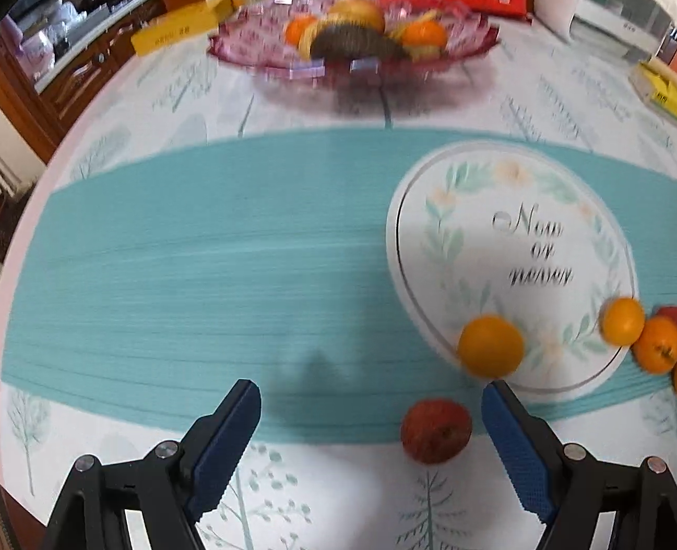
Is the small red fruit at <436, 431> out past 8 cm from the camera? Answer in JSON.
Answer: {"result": true}
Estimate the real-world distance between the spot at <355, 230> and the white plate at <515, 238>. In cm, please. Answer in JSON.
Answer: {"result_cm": 10.9}
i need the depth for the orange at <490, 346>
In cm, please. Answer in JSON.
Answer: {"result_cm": 13.8}
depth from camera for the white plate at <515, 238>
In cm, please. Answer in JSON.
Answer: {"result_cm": 19.2}
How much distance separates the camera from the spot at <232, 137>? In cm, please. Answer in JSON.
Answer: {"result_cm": 25.6}
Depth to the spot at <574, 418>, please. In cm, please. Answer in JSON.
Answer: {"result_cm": 13.9}
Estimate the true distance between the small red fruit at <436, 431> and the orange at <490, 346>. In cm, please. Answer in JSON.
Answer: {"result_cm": 4.8}
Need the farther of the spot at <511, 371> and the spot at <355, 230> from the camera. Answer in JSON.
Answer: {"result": "spot at <355, 230>"}
